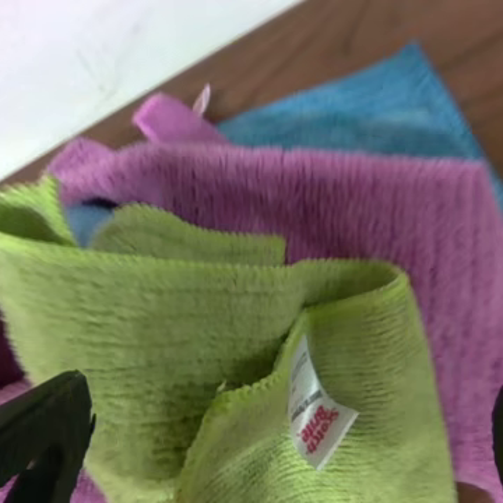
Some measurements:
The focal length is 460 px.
Turned upside down by a half turn, would the image show the ribbed green cloth at (x=171, y=309) in its left half? Answer: No.
Hit the ribbed green cloth at (x=171, y=309) from its right side, as seen in the image: would it move toward the picture's middle? Answer: No.
